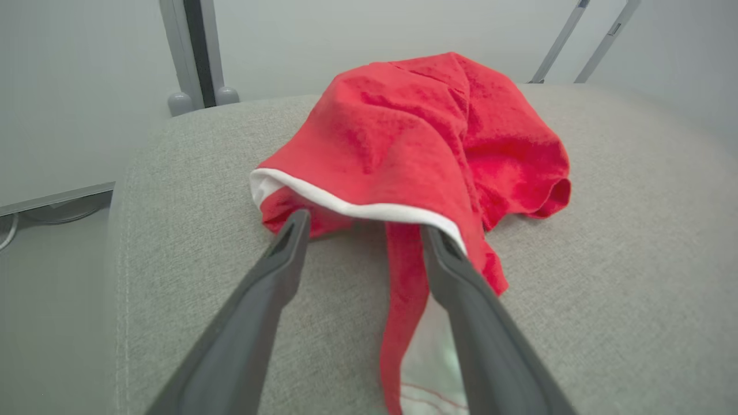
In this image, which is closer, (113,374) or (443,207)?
(443,207)

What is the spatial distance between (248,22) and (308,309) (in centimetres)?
51.3

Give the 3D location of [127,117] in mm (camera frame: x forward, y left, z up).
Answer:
(466, 407, 152)

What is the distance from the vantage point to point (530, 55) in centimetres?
93.5

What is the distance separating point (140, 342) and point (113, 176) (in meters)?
0.54

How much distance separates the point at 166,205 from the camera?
19.5 cm

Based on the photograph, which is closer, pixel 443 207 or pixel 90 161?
pixel 443 207

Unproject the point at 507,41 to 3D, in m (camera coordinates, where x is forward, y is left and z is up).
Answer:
(0.830, -0.427, 0.497)

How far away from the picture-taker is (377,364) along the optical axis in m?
0.14

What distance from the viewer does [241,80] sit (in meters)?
0.53

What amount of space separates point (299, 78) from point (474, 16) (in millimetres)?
483

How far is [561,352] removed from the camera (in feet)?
0.50

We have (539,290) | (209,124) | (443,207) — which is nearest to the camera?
(443,207)

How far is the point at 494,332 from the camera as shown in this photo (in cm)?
6.0

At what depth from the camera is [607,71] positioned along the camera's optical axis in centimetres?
86.2

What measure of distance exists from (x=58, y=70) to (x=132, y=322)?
463 mm

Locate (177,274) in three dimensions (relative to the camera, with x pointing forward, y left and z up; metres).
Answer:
(0.160, 0.109, -0.040)

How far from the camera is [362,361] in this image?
0.14 metres

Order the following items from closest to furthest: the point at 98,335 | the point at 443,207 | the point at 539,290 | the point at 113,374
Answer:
the point at 443,207, the point at 113,374, the point at 539,290, the point at 98,335

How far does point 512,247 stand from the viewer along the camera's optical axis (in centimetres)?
19.8

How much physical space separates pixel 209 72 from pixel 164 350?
1.652 feet

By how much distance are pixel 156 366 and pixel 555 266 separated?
246mm

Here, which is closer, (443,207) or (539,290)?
(443,207)
